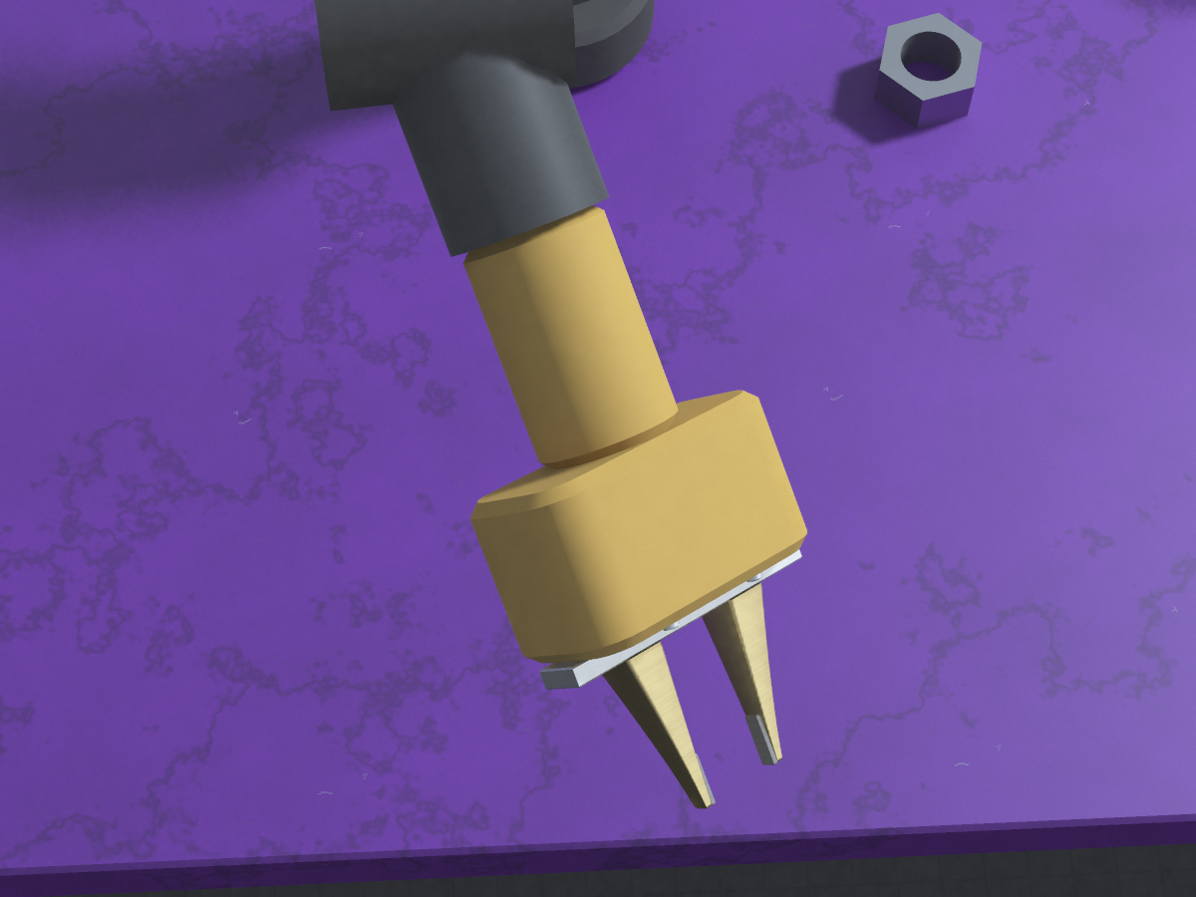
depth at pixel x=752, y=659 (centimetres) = 70
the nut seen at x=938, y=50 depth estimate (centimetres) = 100
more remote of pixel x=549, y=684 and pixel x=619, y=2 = pixel x=619, y=2
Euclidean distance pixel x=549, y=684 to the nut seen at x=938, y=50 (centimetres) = 43
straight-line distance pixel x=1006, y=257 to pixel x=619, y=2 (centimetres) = 18
